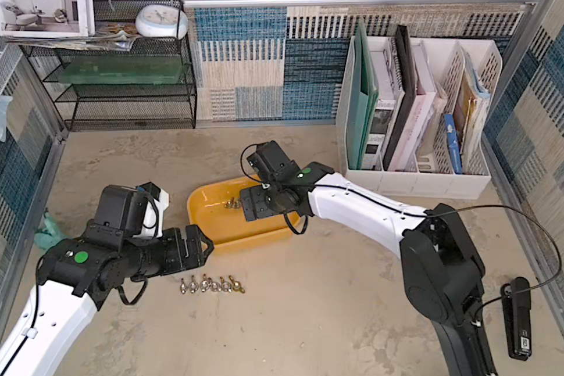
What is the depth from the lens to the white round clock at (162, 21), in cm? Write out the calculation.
Physical span ~ 10.4 cm
Edge pixels: (135, 21), (188, 21)
Apparent span = 188 - 135 = 53 px
Focal length ~ 440 px
Depth = focal length * physical span / apparent span = 440 * 10.4 / 53 = 86.3 cm
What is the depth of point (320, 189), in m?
0.678
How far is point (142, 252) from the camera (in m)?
0.622
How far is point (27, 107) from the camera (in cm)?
112.8
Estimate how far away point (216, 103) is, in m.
1.216
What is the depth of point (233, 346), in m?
0.860
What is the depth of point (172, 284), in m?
0.940
